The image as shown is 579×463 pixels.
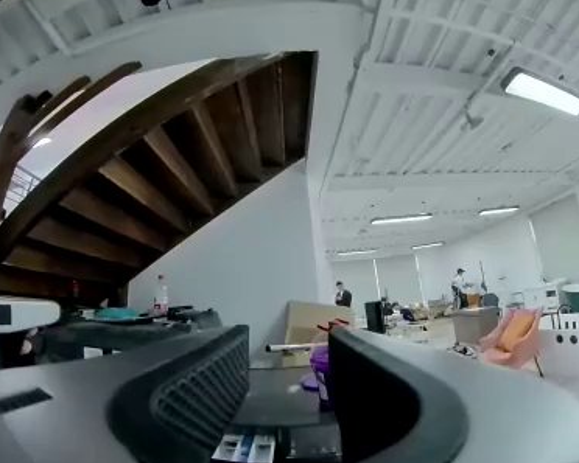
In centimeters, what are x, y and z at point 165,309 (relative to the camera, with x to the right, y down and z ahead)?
(-59.3, 38.6, 103.2)

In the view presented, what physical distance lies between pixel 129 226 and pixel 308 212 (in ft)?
5.010

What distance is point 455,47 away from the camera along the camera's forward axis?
1.153 meters

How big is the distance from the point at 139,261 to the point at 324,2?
229.9 centimetres

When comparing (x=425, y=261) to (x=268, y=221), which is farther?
(x=425, y=261)

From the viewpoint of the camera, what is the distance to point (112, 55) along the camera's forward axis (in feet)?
2.783

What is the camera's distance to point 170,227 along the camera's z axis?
1.865 metres

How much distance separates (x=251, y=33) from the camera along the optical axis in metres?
0.896

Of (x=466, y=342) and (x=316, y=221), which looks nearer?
(x=316, y=221)

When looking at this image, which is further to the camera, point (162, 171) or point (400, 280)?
point (400, 280)

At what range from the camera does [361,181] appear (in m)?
2.964

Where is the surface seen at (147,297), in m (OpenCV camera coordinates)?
(-1.263, 0.606, 1.877)

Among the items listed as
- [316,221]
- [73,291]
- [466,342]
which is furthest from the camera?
[466,342]

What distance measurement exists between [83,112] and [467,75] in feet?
8.432

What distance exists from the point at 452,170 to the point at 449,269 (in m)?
3.219

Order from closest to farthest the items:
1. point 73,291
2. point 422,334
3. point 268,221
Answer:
point 73,291, point 268,221, point 422,334

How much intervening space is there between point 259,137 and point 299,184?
2.235ft

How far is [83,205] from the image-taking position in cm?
104.7

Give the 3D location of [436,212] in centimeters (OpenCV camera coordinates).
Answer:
(295.8, -35.8, 427.6)

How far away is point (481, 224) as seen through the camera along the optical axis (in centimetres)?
434.2

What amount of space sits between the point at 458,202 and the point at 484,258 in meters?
1.945

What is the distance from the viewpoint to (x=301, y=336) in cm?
172.0

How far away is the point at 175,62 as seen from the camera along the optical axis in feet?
3.235
